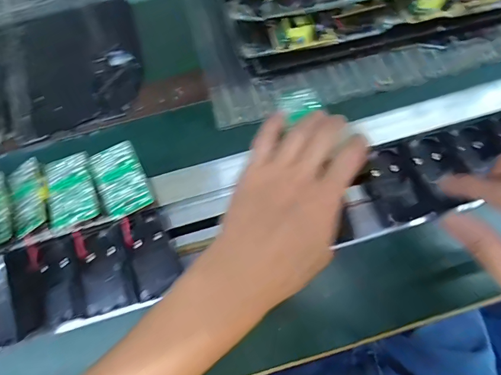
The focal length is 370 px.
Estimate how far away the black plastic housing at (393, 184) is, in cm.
34.6
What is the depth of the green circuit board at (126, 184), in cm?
33.0
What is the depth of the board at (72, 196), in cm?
33.0
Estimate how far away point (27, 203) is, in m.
0.326
